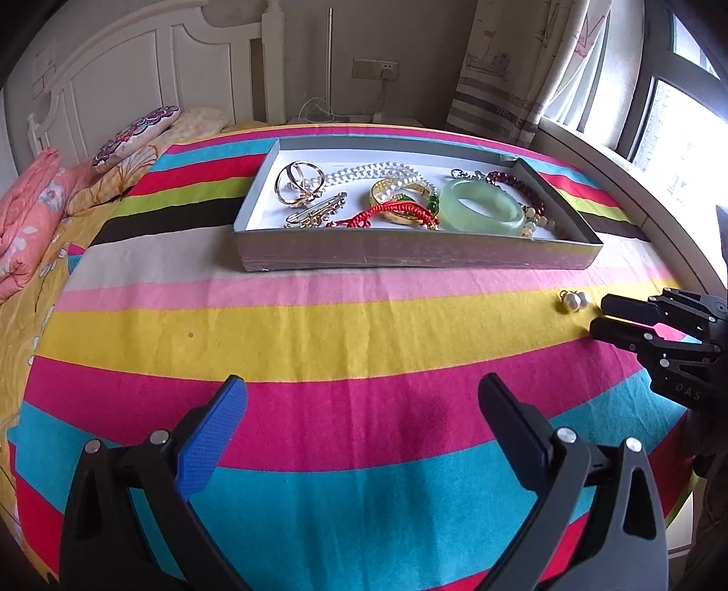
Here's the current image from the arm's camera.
Estimate the true distance between point 564,462 and point 394,445. -> Around 7.6 centimetres.
What is the depth value of point 394,445? -> Around 11.2 centimetres.
From where this photo was taken, how far away is point 461,418? -> Around 12.0 centimetres.
What is the distance between the camera and point 408,414? -> Around 12.1 centimetres.
